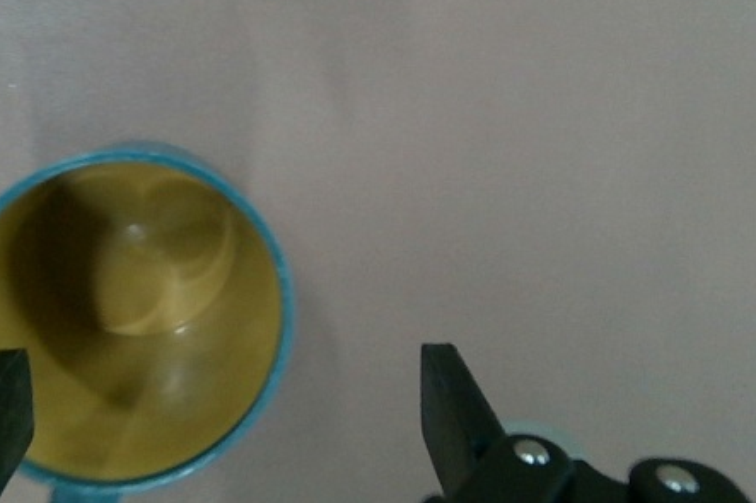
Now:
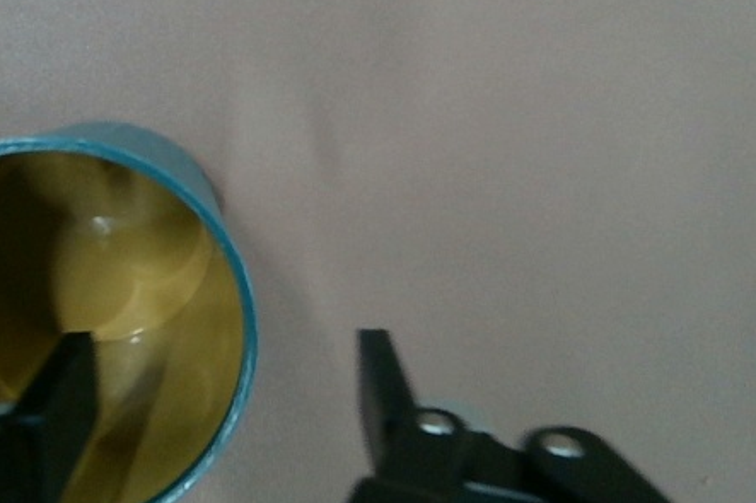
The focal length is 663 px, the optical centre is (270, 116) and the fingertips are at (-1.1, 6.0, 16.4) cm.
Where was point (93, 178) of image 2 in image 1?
[132, 186]
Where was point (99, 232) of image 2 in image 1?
[135, 238]
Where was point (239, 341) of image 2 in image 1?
[275, 327]
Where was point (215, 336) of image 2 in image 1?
[245, 324]
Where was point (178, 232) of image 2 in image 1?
[207, 235]
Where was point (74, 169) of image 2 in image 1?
[115, 179]
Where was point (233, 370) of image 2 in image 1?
[266, 355]
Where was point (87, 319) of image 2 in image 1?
[126, 317]
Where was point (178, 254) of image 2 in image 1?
[206, 256]
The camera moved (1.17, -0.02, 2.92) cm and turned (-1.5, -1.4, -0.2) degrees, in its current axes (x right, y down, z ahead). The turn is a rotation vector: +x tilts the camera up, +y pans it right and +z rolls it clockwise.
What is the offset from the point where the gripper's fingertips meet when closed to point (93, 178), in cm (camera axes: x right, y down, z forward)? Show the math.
Same point in image 1: (132, 186)
Lens distortion: small
Without the rotation = (132, 186) rotated by (1.5, 1.4, 0.2) degrees = (149, 168)
Disparity in x = 149 - 93 = 56 px
Pixels from centre = 149 - 270 = -121 px
Depth = (focal length × move right - pixels from centre × move ahead) / disparity = (663 × 1.17 - (-121) × 2.92) / 56 = (775.71 - (-353.32)) / 56 = 1129.03 / 56 = 20.2 cm
Right of the camera = (x - centre x) × depth / focal length = (93 - 270) × 20.2 / 663 = -5.4 cm
Down from the camera = (y - centre y) × depth / focal length = (178 - 116) × 20.2 / 663 = 1.9 cm
From the fingertips = (right, down, depth) - fingertips = (-5.4, 1.9, 20.2) - (-1.1, 6.0, 16.4) = (-4.3, -4.1, 3.8) cm
Between the fingers? no
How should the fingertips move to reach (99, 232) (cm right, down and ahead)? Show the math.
Same point in image 1: (135, 238)
Lens distortion: small
Without the rotation = (135, 238) rotated by (1.5, 1.4, 0.2) degrees = (152, 219)
Disparity in x = 152 - 99 = 53 px
Pixels from centre = 152 - 270 = -118 px
Depth = (focal length × move right - pixels from centre × move ahead) / disparity = (663 × 1.17 - (-118) × 2.92) / 53 = (775.71 - (-344.56)) / 53 = 1120.27 / 53 = 21.1 cm
Right of the camera = (x - centre x) × depth / focal length = (99 - 270) × 21.1 / 663 = -5.4 cm
Down from the camera = (y - centre y) × depth / focal length = (232 - 116) × 21.1 / 663 = 3.7 cm
From the fingertips = (right, down, depth) - fingertips = (-5.4, 3.7, 21.1) - (-1.1, 6.0, 16.4) = (-4.3, -2.3, 4.7) cm
Between the fingers? no
